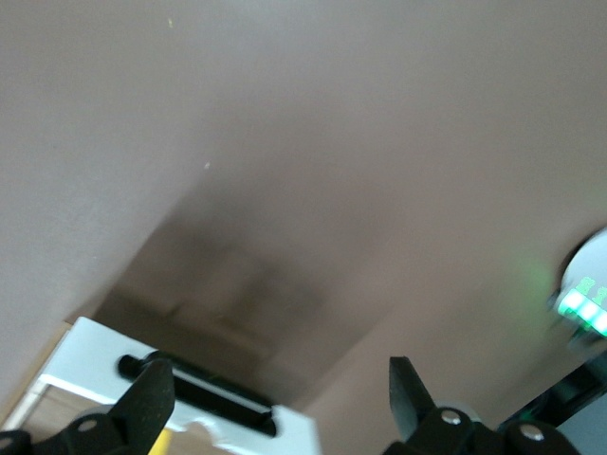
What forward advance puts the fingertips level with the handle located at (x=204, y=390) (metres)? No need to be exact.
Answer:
0.23 metres
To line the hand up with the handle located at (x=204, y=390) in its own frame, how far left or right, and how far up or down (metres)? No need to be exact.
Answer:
left: 0.10 metres, down: 0.15 metres
